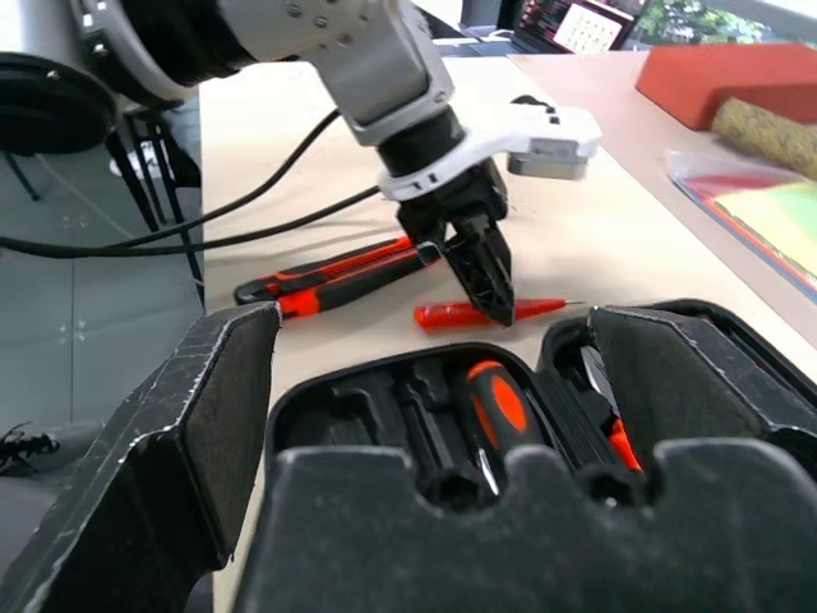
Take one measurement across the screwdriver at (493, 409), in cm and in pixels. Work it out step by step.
Real span ≈ 2.6 cm
Opposite edges: (476, 417), (525, 397)
Span in pixels = √((525 − 476)² + (417 − 397)²) = 53 px
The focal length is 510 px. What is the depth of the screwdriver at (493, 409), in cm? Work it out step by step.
Depth = focal length × real span / span in pixels = 510 × 2.6 / 53 = 25.0 cm
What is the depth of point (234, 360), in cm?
7.4
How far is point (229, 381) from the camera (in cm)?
7.1
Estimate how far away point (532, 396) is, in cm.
26.2
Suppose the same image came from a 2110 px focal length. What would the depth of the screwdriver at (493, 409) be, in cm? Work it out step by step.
Depth = focal length × real span / span in pixels = 2110 × 2.6 / 53 = 103.5 cm
